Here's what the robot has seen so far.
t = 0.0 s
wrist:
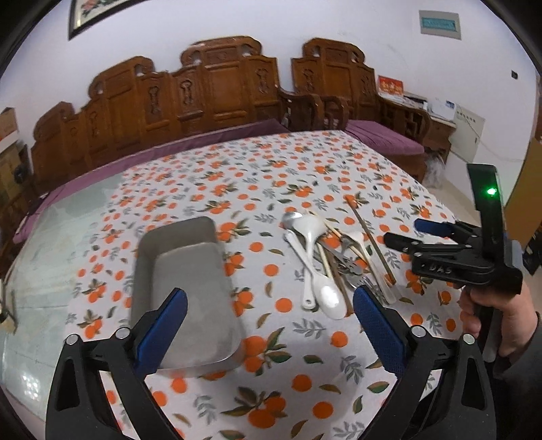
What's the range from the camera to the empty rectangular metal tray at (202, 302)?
around 25.2 cm

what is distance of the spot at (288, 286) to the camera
around 26.9 cm

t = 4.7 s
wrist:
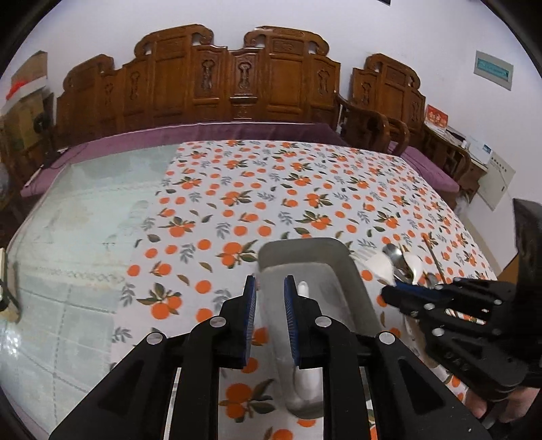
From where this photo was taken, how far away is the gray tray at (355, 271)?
around 24.5 cm

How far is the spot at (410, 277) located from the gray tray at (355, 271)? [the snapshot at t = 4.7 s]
around 14.3 cm

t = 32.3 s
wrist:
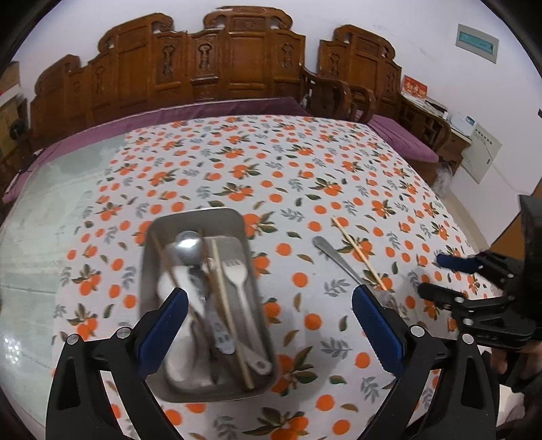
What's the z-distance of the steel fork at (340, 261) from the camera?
around 27.7 cm

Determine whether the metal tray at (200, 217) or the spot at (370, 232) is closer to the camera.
the metal tray at (200, 217)

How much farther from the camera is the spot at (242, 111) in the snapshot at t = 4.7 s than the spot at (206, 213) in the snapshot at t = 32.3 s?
83.6 cm

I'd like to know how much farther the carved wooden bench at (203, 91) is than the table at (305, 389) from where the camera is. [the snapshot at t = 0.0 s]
around 87.2 cm

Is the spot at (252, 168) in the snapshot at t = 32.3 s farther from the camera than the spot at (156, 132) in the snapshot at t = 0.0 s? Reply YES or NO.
NO

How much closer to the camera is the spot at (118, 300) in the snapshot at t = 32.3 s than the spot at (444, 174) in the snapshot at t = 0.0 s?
108.3 cm

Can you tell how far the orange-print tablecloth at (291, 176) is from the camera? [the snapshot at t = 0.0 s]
around 47.6 cm

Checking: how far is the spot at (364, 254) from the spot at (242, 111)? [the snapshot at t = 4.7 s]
around 111.3 cm

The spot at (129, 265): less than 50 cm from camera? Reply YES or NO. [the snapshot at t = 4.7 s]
YES

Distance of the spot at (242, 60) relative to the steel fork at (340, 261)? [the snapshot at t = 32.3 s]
around 123.3 cm

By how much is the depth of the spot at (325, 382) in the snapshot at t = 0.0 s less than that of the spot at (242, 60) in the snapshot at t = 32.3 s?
73.0 cm

